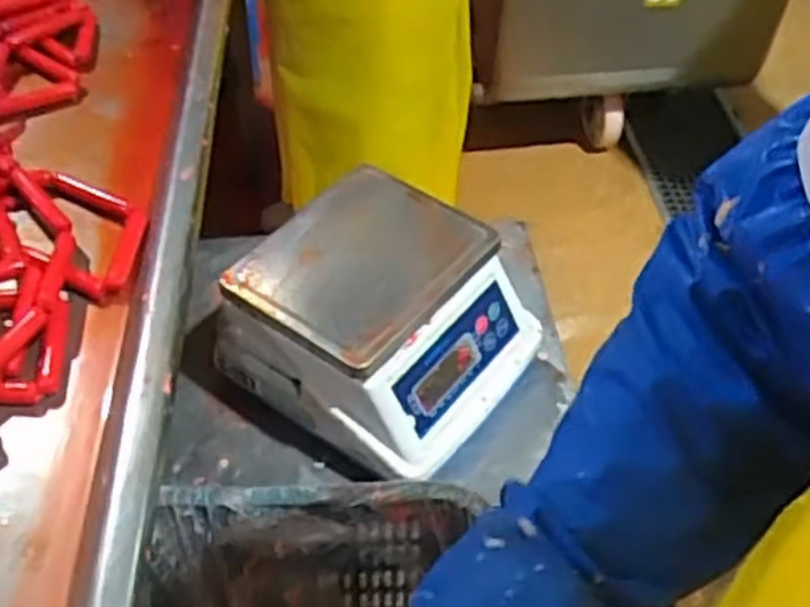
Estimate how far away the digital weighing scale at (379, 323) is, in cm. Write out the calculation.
Endpoints: (264, 239), (504, 399)
True size ≈ 27.4 cm
Size in the image = sqrt((504 - 264)^2 + (399 - 239)^2) = 288 px
Focal length ≈ 920 px
Distance from the camera = focal length * true size / size in the image = 920 * 27.4 / 288 = 87.5 cm
